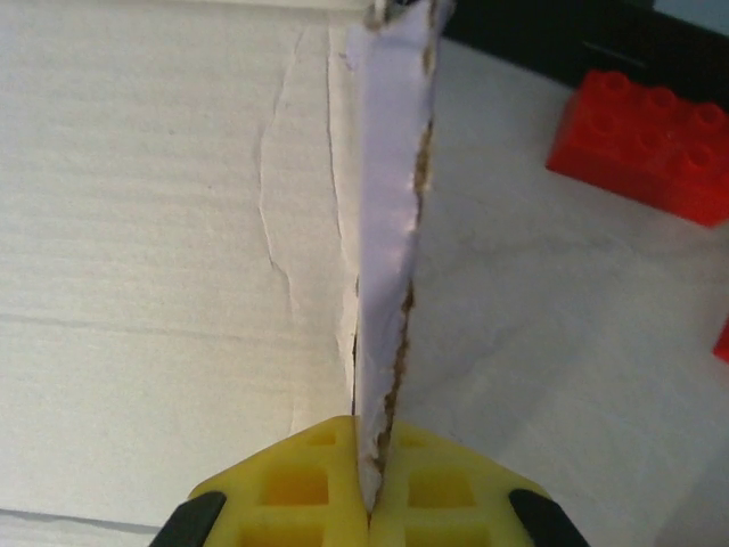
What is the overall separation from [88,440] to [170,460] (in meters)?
0.028

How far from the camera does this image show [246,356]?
0.487 feet

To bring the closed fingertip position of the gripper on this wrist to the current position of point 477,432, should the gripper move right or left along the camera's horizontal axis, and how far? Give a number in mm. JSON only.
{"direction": "right", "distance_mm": 37}

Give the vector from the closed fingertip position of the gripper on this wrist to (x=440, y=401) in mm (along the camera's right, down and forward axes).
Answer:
(25, 7, 55)

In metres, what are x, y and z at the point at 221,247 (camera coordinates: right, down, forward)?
(-0.048, -0.009, 0.155)

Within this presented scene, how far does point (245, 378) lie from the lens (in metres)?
0.147

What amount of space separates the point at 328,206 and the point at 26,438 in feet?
0.411

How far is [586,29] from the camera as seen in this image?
149mm

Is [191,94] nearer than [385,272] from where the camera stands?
No

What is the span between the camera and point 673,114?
149 millimetres

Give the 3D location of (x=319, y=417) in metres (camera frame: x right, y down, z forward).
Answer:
(-0.013, 0.046, 0.145)

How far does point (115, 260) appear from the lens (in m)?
0.155

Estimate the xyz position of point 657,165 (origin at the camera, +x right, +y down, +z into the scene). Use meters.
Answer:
(0.100, -0.037, 0.148)

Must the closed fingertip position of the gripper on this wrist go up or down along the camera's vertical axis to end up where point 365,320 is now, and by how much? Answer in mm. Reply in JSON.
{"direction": "up", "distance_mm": 28}

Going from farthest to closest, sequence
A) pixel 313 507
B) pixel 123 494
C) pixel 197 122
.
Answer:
pixel 197 122, pixel 123 494, pixel 313 507

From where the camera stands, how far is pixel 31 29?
17.3 centimetres

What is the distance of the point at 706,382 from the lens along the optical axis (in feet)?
0.491

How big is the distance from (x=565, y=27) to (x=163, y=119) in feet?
0.479

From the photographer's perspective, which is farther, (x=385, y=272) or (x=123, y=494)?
(x=123, y=494)

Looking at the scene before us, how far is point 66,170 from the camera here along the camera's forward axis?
162 millimetres

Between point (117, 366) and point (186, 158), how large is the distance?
7.6 centimetres

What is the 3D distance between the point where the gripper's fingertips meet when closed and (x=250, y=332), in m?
0.070

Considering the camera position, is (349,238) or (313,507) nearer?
(313,507)

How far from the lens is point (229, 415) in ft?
0.477

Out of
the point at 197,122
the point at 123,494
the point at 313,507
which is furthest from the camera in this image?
the point at 197,122

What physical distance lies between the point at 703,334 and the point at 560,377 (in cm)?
5.3

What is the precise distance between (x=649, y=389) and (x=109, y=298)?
0.610ft
